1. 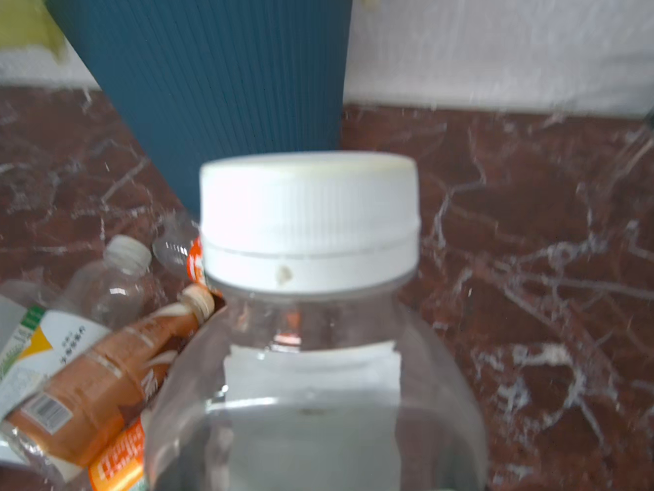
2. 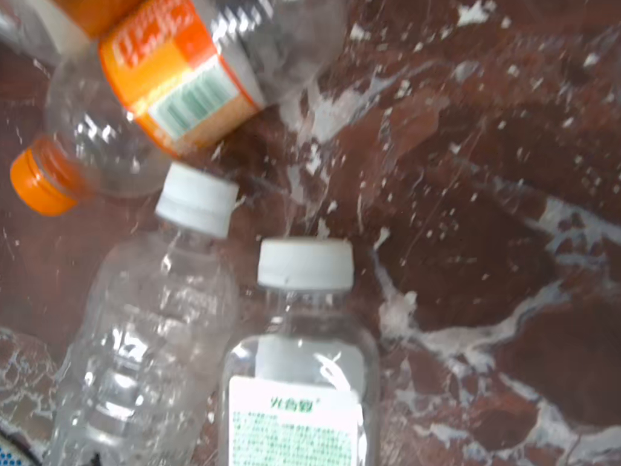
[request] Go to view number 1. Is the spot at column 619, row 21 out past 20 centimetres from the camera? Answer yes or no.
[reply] Yes
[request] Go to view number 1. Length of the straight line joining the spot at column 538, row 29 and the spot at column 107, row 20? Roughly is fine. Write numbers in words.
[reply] Forty-nine centimetres
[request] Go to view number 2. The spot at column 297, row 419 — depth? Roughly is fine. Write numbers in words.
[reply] Sixteen centimetres
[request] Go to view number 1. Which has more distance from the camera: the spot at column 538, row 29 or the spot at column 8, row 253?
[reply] The spot at column 538, row 29
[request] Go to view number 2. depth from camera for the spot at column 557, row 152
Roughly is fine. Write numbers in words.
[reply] Eighteen centimetres
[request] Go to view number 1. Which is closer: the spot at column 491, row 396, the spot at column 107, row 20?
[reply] The spot at column 107, row 20
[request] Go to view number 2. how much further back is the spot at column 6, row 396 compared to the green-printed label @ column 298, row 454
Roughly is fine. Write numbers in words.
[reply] Seven centimetres
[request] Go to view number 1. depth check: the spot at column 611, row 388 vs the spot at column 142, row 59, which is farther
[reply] The spot at column 611, row 388
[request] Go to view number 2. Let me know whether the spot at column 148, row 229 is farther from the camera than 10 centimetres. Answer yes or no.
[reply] Yes
